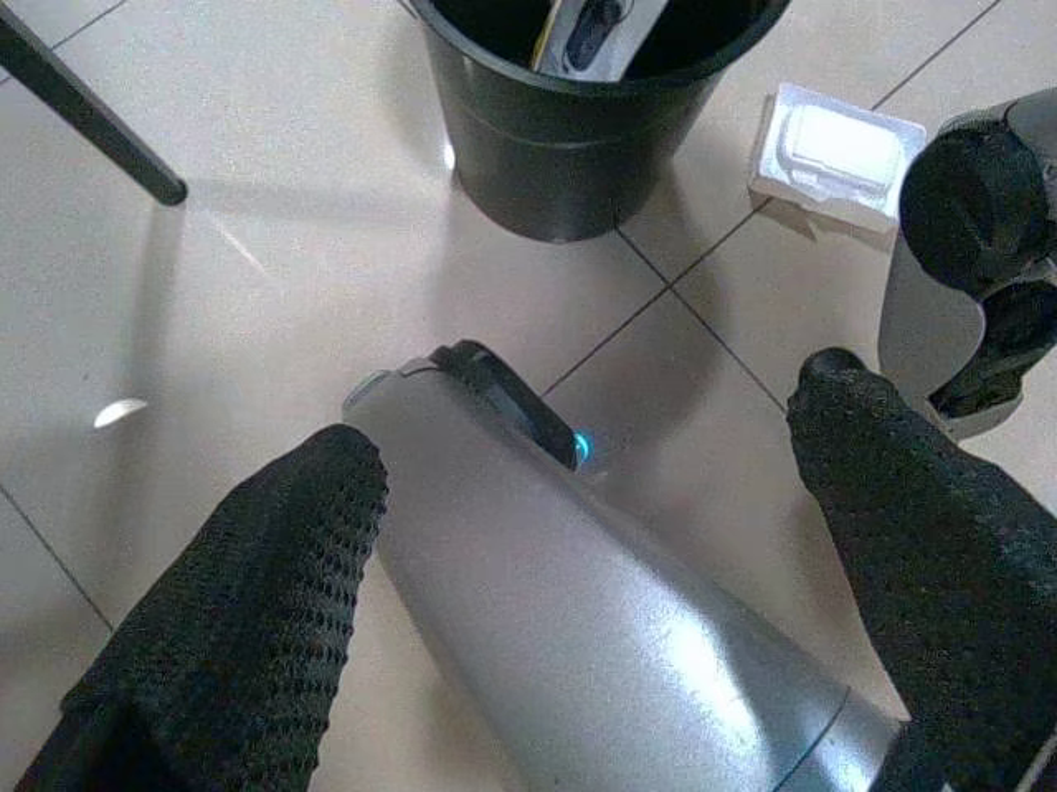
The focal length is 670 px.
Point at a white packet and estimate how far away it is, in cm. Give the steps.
Position in the image: (834, 149)
Edge pixels: (817, 213), (852, 105)
Apparent size = √((852 - 817)² + (213 - 105)²) = 114 px
Real size ≈ 11.4 cm
Depth = focal length · real size / apparent size = 670 · 11.4 / 114 = 67.0 cm
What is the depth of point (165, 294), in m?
0.595
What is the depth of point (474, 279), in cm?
61.4
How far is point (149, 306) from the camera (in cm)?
59.2
